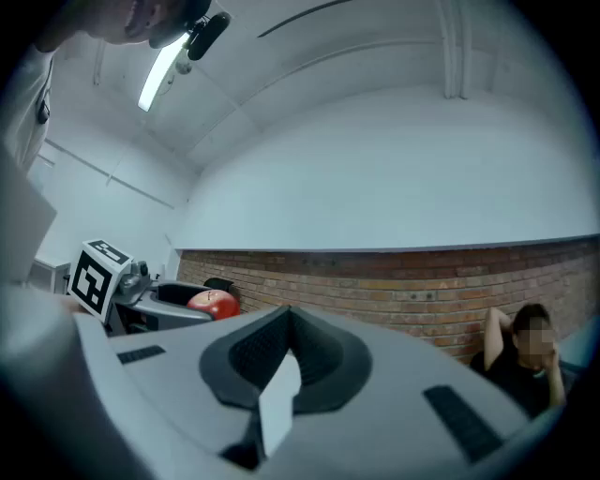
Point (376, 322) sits 605 millimeters from the camera.
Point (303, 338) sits 88 millimeters from the camera.
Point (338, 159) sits 853 millimeters from the camera.
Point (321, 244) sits 736 millimeters from the camera.
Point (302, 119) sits 1220 millimeters from the camera.
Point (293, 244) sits 813 millimeters from the camera.
